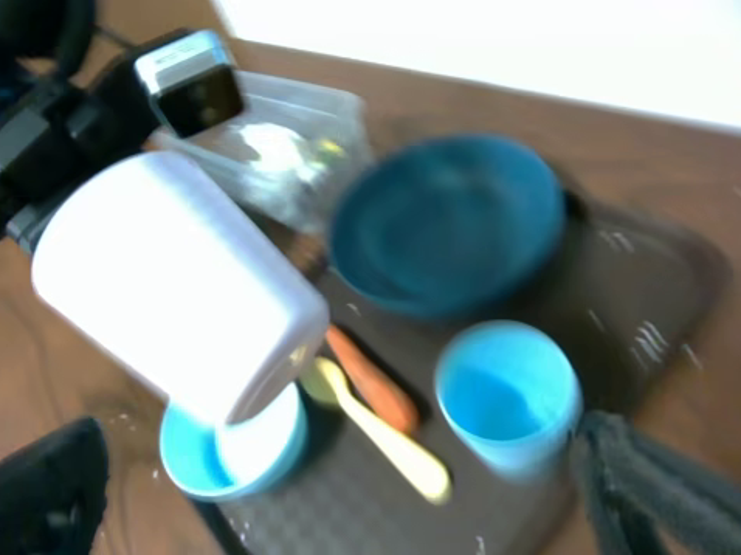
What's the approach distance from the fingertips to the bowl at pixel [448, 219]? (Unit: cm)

38.9 cm forward.

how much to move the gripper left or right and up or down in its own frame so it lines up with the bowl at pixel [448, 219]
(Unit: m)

To center the bowl at pixel [448, 219] on the tool axis, the gripper moves 0.110 m to the right and 0.082 m down.

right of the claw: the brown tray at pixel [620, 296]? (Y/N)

Y

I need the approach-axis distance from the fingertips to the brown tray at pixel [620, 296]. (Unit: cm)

About 26.8 cm.

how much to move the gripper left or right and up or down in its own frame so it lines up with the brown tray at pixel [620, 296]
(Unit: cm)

Shift 21.8 cm to the right and 10.3 cm down.

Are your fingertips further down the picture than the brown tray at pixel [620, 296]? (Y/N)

Y.

